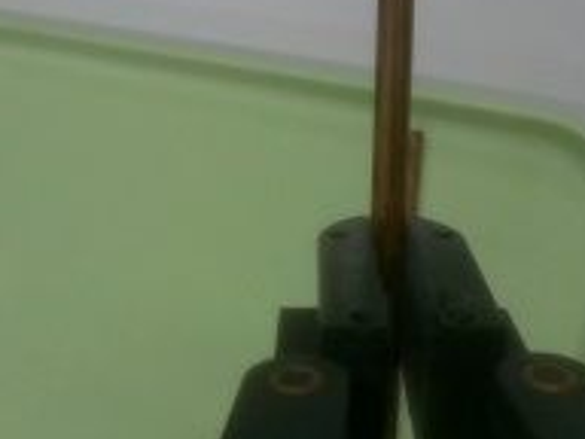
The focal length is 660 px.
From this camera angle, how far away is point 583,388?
0.07 m

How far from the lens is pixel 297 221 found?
0.779 feet

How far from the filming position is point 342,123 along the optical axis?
23.7 cm

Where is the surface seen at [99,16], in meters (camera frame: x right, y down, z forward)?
(-0.082, -0.087, 0.288)

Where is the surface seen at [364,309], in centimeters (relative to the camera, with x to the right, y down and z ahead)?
(0.9, 1.1, 7.9)

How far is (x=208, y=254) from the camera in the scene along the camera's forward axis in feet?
0.81

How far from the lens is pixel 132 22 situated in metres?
0.28

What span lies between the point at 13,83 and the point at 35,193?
5.2cm

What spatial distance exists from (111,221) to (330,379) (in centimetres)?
21.1

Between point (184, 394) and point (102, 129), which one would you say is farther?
point (102, 129)

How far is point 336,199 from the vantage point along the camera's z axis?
233 millimetres

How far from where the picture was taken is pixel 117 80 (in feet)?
0.91

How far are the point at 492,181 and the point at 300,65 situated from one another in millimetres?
84

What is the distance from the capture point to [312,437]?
0.200 feet

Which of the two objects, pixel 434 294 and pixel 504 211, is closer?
pixel 434 294

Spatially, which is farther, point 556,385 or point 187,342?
point 187,342

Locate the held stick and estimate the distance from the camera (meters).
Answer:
(397, 44), 0.096 meters

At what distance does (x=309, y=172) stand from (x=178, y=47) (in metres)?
0.07
